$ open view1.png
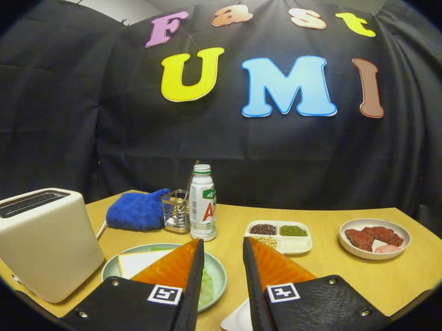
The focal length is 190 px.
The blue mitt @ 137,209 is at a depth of 43.1 cm.
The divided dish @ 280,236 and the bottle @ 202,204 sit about 20.2 cm from each other.
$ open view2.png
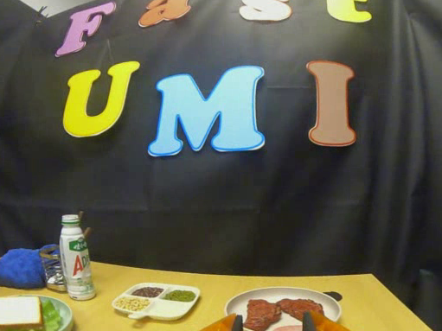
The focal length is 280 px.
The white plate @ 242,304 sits 47.8 cm from the camera.
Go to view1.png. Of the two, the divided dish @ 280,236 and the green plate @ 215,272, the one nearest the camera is the green plate.
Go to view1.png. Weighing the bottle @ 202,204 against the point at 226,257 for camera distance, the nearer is the point at 226,257.
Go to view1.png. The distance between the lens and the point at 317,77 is 58.0 cm.
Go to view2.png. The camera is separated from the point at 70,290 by 49.0 cm.
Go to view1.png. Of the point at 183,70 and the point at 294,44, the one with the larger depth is the point at 183,70.
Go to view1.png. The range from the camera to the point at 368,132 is 55.3 cm.
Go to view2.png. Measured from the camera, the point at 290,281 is 65.1 cm away.
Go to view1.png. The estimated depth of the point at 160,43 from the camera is 80.9 cm.
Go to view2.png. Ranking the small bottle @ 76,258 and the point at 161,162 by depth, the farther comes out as the point at 161,162.
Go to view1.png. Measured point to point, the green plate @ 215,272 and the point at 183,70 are 90.1 cm apart.
